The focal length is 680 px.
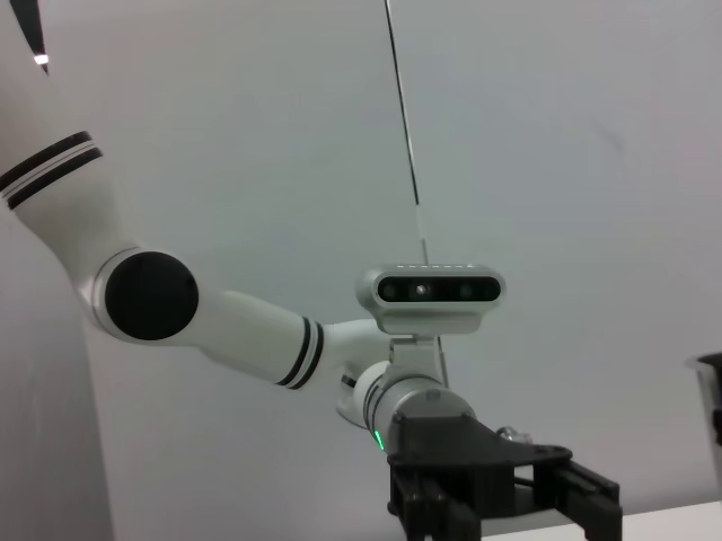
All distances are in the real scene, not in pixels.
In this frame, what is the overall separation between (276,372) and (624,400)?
1.504ft

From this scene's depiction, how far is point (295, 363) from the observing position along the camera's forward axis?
50.3 cm

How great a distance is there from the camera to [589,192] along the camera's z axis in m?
0.774

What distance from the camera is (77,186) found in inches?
17.25

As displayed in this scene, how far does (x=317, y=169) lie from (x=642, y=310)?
400 millimetres

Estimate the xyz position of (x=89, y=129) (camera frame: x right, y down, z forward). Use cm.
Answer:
(-31.4, -16.1, 77.6)

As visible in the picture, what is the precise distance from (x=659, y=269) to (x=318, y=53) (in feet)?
1.491

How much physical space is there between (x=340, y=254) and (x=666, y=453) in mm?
433

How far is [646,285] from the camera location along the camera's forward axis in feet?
2.543

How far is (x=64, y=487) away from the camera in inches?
31.35

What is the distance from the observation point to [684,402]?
2.553 feet

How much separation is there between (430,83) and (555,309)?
11.51 inches

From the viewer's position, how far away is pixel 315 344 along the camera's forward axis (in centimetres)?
51.0

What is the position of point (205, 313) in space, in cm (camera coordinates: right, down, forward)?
(-11.0, 2.8, 46.3)

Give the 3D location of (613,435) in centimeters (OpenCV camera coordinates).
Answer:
(27.7, 18.6, 78.1)

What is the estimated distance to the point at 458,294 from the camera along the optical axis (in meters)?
0.458

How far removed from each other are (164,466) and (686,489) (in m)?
0.592

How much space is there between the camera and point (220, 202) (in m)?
0.778
